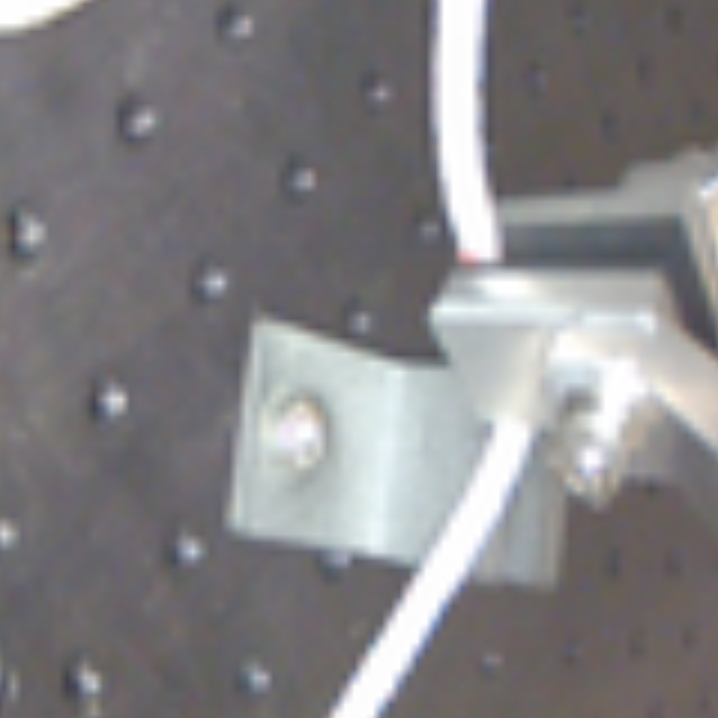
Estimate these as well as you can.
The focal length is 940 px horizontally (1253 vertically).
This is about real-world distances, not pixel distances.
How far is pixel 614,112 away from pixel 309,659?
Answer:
140 mm
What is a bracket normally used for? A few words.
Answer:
Holding or supporting parts
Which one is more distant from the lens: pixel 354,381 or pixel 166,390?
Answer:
pixel 354,381
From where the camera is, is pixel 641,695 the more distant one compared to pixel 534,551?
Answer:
yes
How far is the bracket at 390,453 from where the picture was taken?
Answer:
185 mm
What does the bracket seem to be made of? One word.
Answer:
Metal
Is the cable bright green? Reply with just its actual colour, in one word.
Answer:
White
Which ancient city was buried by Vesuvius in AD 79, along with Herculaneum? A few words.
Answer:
The Roman city of Pompeii
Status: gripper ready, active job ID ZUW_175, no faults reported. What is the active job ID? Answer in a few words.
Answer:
Job ID ZUW_175
